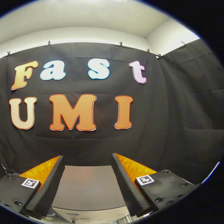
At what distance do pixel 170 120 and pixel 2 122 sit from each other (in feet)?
5.82

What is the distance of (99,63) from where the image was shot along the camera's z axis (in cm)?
84.1

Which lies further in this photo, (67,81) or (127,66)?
(127,66)

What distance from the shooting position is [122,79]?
0.88 m

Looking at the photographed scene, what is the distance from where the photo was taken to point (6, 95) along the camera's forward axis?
0.55 metres

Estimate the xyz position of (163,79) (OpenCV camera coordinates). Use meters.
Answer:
(0.644, -0.430, 1.021)

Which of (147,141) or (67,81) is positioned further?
(147,141)

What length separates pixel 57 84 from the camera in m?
0.72

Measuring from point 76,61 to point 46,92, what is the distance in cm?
43.4

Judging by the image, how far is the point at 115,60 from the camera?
0.89 meters

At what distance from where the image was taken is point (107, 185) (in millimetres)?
282

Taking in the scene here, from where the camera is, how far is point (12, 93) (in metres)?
0.57

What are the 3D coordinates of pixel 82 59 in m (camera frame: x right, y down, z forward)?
(-0.246, -0.573, 0.796)

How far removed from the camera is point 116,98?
85.6 cm

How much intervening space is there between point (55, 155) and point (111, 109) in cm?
67.1

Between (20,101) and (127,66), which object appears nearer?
(20,101)

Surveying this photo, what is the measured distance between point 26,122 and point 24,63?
0.74 metres

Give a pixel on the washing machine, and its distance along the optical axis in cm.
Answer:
(88, 186), 26.5 cm

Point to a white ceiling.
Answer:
(77,18)
